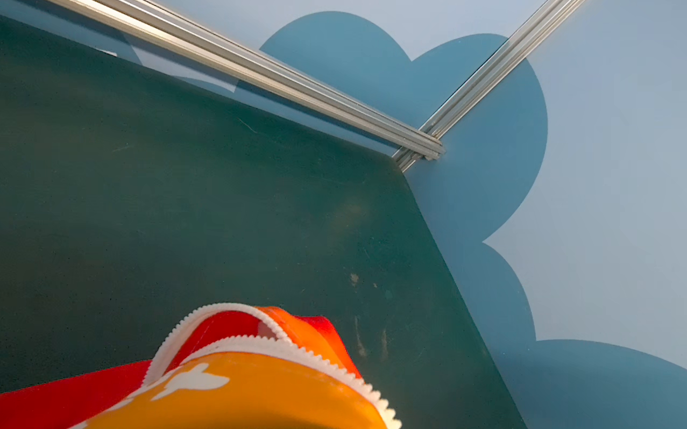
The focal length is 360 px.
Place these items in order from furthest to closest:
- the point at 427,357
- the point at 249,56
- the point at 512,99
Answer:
the point at 512,99, the point at 427,357, the point at 249,56

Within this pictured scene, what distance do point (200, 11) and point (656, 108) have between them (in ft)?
2.16

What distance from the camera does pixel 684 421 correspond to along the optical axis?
471 millimetres

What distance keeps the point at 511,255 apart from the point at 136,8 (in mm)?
651

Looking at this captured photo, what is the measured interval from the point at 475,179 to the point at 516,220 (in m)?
0.12

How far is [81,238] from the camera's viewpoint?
0.33 metres

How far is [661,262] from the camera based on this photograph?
0.51 metres

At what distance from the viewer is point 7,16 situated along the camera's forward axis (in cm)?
40.8

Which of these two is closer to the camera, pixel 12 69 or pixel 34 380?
pixel 34 380

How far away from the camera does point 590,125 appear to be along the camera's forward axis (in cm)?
59.8

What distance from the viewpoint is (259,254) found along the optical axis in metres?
0.43

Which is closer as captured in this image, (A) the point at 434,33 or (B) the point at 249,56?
(B) the point at 249,56

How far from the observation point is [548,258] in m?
0.63

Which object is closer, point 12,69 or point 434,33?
point 12,69

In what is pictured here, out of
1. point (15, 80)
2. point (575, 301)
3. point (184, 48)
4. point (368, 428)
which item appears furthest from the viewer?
point (575, 301)

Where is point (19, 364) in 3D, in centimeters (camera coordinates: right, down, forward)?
(-20.9, 9.3, 25.6)

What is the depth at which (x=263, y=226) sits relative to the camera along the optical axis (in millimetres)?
458

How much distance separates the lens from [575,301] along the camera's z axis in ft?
1.94

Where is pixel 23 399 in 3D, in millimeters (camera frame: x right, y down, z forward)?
(-197, 109, 241)

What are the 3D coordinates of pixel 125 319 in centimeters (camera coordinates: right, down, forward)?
(-17.3, 8.1, 30.9)

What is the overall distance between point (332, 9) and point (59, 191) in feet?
1.21

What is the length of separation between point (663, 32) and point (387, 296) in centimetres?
57.4

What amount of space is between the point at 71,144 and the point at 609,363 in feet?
2.56
